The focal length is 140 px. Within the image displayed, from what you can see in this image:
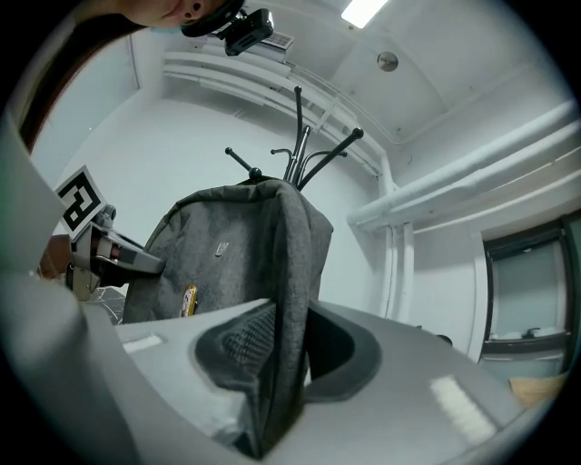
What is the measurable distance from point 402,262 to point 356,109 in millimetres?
1694

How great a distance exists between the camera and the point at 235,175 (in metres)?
1.04

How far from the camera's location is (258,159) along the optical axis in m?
1.16

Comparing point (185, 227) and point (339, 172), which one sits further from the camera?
point (339, 172)

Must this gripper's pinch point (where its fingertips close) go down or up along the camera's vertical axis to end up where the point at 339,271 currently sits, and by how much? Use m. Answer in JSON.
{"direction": "down", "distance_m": 0.316}

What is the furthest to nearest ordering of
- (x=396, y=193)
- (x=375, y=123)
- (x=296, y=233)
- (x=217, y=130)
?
1. (x=375, y=123)
2. (x=217, y=130)
3. (x=396, y=193)
4. (x=296, y=233)

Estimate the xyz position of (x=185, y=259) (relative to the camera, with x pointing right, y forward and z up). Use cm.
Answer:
(-15.1, 16.5, -4.0)

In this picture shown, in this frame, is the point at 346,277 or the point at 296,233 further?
the point at 346,277

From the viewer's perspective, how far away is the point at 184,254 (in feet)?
0.55

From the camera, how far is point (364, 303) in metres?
1.24

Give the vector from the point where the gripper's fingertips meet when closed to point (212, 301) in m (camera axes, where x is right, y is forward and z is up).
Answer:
(-0.083, 0.027, -0.027)

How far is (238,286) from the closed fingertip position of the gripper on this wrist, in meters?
0.06

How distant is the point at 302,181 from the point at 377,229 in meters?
1.43

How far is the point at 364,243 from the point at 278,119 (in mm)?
1796

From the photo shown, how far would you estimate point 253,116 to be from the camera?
1268 millimetres

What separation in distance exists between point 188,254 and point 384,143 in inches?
83.81

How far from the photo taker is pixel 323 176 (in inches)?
55.74

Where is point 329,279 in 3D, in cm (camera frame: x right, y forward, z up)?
(33.8, 114.7, -42.3)

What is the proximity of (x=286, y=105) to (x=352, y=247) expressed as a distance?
160.0 cm

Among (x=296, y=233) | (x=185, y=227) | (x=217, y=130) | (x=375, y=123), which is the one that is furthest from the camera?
(x=375, y=123)

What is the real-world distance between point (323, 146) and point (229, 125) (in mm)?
1132

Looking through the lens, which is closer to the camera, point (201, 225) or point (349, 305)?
point (201, 225)

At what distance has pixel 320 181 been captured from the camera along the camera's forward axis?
1377mm

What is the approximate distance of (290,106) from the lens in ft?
3.56

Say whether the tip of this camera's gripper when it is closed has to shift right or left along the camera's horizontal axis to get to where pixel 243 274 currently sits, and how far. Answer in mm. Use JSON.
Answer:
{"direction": "left", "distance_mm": 47}

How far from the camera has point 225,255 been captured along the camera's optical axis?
0.520ft

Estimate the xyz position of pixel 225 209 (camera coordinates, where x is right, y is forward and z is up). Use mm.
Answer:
(-103, 201, 34)
